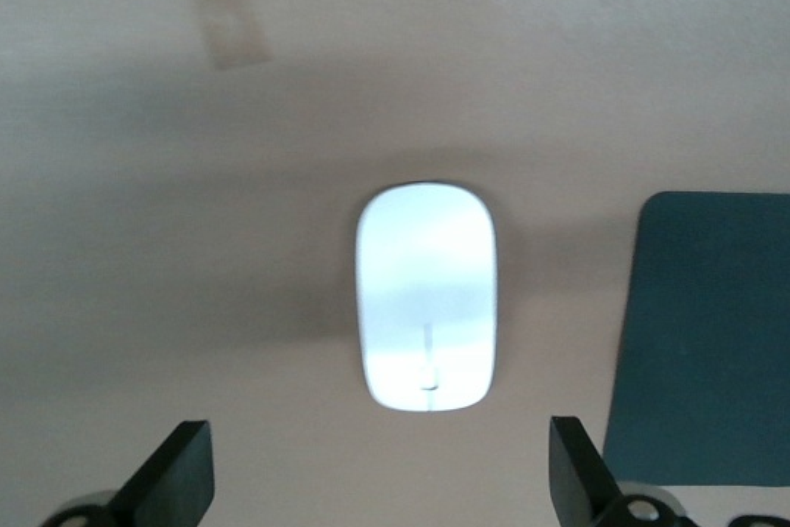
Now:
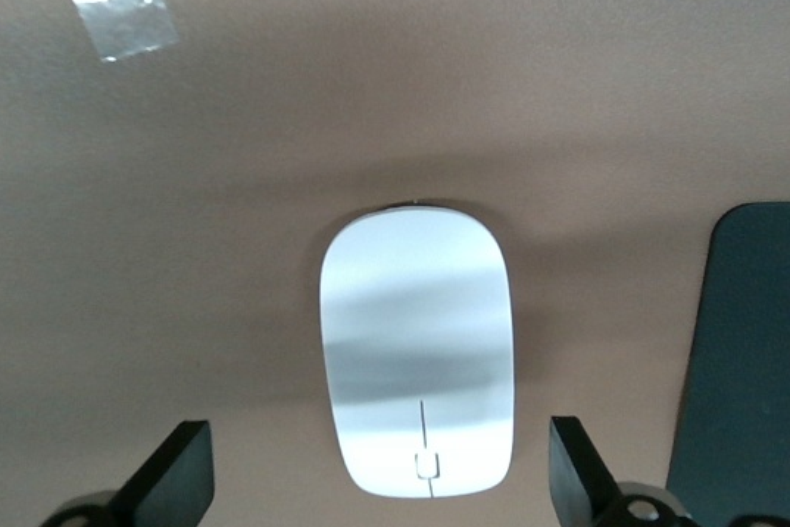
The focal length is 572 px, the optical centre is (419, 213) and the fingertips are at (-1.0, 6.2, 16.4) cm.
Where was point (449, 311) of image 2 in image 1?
[451, 262]
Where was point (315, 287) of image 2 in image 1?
[351, 242]
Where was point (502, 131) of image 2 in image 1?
[493, 132]
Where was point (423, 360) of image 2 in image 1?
[430, 301]
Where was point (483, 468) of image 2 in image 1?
[470, 385]
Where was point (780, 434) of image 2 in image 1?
[694, 373]
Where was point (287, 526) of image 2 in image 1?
[315, 434]
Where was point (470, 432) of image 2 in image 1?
[461, 355]
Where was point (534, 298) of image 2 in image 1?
[512, 256]
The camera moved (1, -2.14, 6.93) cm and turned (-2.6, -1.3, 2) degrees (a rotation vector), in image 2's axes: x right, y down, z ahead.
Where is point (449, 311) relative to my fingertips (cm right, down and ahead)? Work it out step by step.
In image 1: (451, 262)
Lens distortion: small
With the camera's turn undone = (451, 262) rotated by (2.6, 1.3, -2) degrees = (465, 235)
Parallax in y = 235 - 311 = -76 px
Pixels from centre = 235 - 213 = 22 px
Depth = (focal length * move down - pixels from centre * move ahead) / parallax = (572 * (-2.14) - 22 * 6.93) / (-76) = (-1224.08 - 152.46) / (-76) = -1376.54 / (-76) = 18.1 cm
Right of the camera = (x - centre x) * depth / focal length = (449 - 419) * 18.1 / 572 = 0.9 cm
Down from the camera = (y - centre y) * depth / focal length = (311 - 213) * 18.1 / 572 = 3.1 cm
Offset = (right, down, depth) - fingertips = (0.9, 3.1, 18.1) - (-1.0, 6.2, 16.4) = (1.9, -3.1, 1.7) cm
Between the fingers? no
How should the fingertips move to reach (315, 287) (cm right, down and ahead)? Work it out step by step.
In image 1: (351, 242)
Lens distortion: small
With the camera's turn undone = (351, 242) rotated by (2.6, 1.3, -2) degrees = (365, 218)
Parallax in y = 218 - 287 = -69 px
Pixels from centre = 218 - 213 = 5 px
Depth = (focal length * move down - pixels from centre * move ahead) / parallax = (572 * (-2.14) - 5 * 6.93) / (-69) = (-1224.08 - 34.65) / (-69) = -1258.73 / (-69) = 18.2 cm
Right of the camera = (x - centre x) * depth / focal length = (315 - 419) * 18.2 / 572 = -3.3 cm
Down from the camera = (y - centre y) * depth / focal length = (287 - 213) * 18.2 / 572 = 2.4 cm
Offset = (right, down, depth) - fingertips = (-3.3, 2.4, 18.2) - (-1.0, 6.2, 16.4) = (-2.3, -3.8, 1.8) cm
Between the fingers? no
